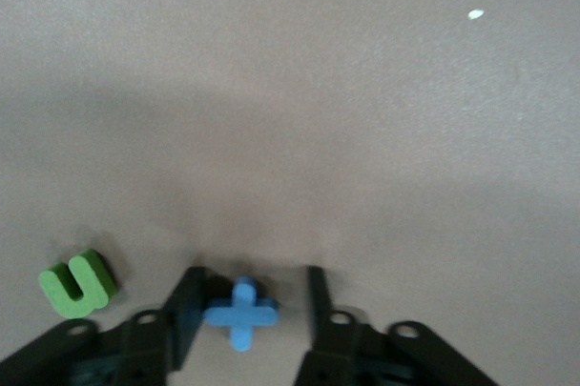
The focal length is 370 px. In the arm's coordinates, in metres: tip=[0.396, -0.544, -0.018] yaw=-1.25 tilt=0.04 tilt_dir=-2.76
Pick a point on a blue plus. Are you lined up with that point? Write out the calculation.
Blue plus: pixel (243, 312)
Where the gripper would land: (254, 301)
Error right in the picture ≈ -0.004 m
Error up in the picture ≈ 0.004 m
Picture right, in the arm's axes = (cos(yaw), sin(yaw)) = (cos(-1.25), sin(-1.25)) = (0.315, -0.949)
Picture up, in the arm's axes = (-sin(yaw), cos(yaw)) = (0.949, 0.315)
Move = error right * picture right + error up * picture up = -0.004 * (0.315, -0.949) + 0.004 * (0.949, 0.315) = (0.003, 0.005) m
Goal = tip + move = (0.396, -0.544) + (0.003, 0.005) = (0.399, -0.539) m
Length of the move = sqrt(0.003^2 + 0.005^2) = 0.006 m
Lined up (within 0.02 m)? 0.006 < 0.02, so yes
